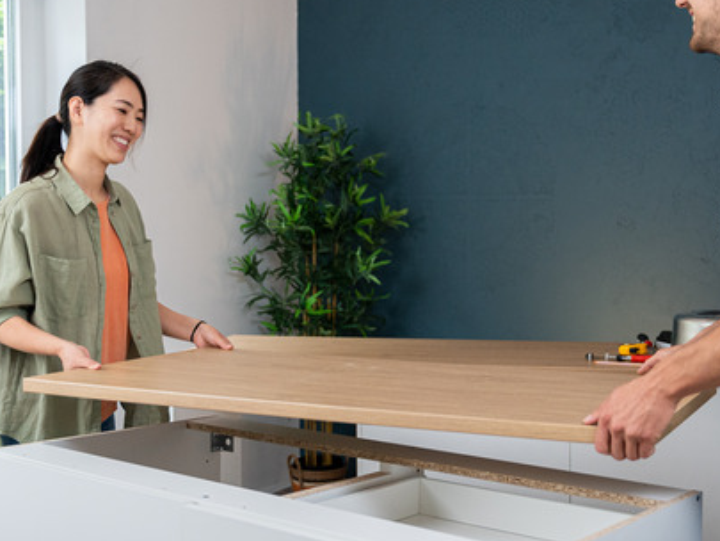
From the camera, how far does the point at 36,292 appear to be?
2.23m

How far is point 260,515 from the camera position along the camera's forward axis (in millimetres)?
1430

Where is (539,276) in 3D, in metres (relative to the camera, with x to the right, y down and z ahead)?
(0.82, 0.03, 4.56)

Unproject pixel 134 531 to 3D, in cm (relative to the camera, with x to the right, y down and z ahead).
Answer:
(-35, 41, 159)

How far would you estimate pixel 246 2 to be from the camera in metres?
4.90

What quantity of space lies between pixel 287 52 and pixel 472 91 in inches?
41.6

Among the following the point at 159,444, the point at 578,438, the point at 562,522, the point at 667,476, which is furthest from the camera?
the point at 667,476

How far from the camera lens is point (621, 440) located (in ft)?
4.05

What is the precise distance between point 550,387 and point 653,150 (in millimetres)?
2893

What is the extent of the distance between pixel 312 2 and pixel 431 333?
1803 mm

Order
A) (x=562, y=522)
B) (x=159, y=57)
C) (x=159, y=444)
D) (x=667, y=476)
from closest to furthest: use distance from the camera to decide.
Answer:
(x=562, y=522) → (x=159, y=444) → (x=667, y=476) → (x=159, y=57)

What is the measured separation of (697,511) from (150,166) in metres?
3.30

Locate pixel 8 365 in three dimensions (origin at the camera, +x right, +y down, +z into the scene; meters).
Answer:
(-0.77, 0.21, 2.26)

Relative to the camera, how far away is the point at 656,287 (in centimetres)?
423

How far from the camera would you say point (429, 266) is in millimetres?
4879

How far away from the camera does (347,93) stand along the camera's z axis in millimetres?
5072

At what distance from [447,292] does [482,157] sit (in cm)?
67

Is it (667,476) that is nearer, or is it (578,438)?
(578,438)

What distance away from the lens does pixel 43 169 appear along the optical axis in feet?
8.08

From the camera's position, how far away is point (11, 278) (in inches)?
86.4

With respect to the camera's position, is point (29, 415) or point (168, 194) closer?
point (29, 415)

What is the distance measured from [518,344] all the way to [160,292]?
238 centimetres
